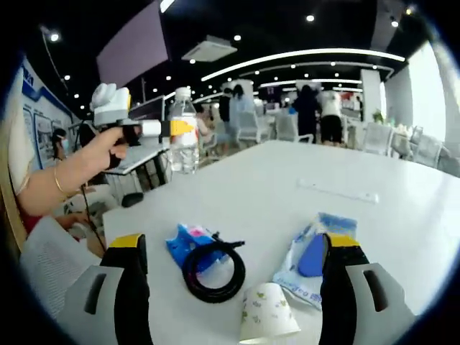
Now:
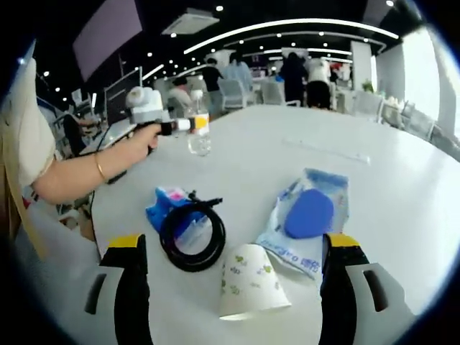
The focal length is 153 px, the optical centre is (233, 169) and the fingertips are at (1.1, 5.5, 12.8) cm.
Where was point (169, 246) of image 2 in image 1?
[191, 279]
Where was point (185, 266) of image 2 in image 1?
[206, 298]
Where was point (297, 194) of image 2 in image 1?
[311, 237]
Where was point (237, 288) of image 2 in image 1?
[258, 318]
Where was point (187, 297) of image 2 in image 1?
[207, 324]
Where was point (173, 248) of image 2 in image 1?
[195, 282]
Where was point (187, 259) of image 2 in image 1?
[209, 292]
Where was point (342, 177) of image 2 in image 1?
[352, 220]
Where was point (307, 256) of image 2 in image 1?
[316, 292]
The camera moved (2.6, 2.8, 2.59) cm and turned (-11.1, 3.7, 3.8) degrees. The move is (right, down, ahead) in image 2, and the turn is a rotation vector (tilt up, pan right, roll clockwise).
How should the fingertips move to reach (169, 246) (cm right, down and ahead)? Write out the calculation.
Same point in image 1: (191, 279)
Lens distortion: too large to triangulate
Estimated depth ~ 19.5 cm
Right of the camera ~ -9.5 cm
Down from the camera ~ 11.5 cm
Offset = (right, down, depth) - fingertips = (-9.5, 11.5, 19.5) - (1.1, 5.5, 12.8) = (-10.6, 6.0, 6.7) cm
Between the fingers? no
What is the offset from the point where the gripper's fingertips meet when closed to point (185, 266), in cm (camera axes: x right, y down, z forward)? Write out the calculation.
Same point in image 1: (206, 298)
Lens distortion: too large to triangulate
Estimated depth ~ 17.7 cm
Right of the camera ~ -6.7 cm
Down from the camera ~ 13.7 cm
Offset = (right, down, depth) - fingertips = (-6.7, 13.7, 17.7) - (1.1, 5.5, 12.8) = (-7.8, 8.2, 4.9) cm
Between the fingers? no
